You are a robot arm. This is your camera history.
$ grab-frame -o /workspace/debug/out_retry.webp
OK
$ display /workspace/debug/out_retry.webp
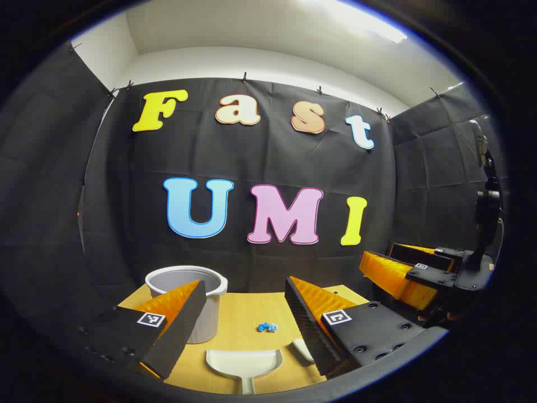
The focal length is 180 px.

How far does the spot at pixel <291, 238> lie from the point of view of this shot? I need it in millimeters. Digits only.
827
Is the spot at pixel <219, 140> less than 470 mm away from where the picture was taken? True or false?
False
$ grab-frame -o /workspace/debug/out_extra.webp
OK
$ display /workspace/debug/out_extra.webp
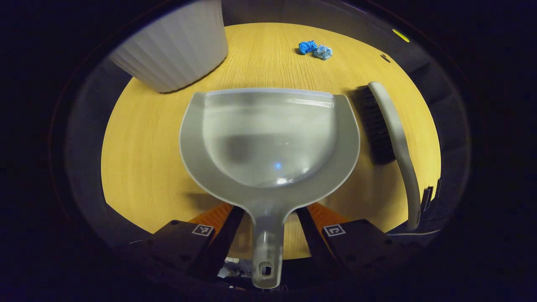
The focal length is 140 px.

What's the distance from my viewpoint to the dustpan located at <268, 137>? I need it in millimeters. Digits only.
153
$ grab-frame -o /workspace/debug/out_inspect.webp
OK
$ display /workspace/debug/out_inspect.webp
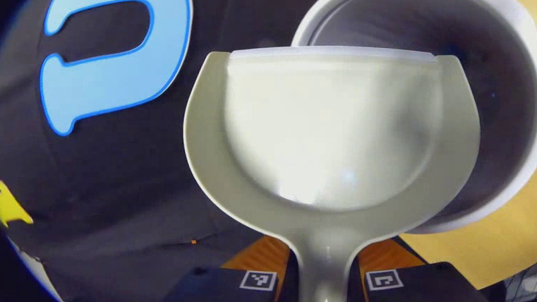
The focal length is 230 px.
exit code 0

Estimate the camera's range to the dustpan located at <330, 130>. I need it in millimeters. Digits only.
139
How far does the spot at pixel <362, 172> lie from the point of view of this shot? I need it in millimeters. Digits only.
132
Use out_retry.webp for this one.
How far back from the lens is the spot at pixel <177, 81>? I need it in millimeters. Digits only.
770
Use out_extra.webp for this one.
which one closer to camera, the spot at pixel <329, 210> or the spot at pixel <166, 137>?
spot at pixel <329, 210>
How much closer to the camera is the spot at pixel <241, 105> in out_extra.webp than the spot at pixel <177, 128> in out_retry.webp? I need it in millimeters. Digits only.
608
